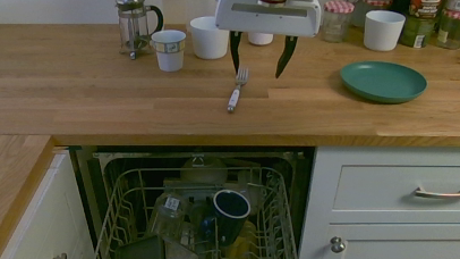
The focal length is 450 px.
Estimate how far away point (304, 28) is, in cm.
85.5
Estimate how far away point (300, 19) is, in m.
0.844
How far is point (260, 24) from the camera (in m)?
0.852
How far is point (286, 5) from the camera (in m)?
0.825
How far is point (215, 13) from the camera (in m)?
0.841
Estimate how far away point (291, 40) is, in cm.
87.9
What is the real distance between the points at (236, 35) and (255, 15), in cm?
5.6
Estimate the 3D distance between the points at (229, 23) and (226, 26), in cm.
0.9
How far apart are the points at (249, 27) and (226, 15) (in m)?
0.051
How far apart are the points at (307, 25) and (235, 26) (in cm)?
13.7
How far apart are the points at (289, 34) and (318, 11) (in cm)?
6.8
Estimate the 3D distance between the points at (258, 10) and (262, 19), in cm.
1.8
